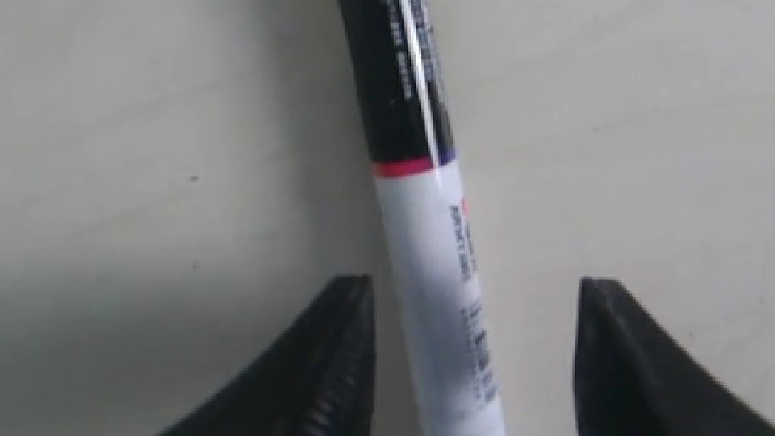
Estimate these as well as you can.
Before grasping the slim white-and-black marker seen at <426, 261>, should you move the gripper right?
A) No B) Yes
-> A)
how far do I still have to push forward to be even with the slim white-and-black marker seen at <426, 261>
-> 0.5 inches
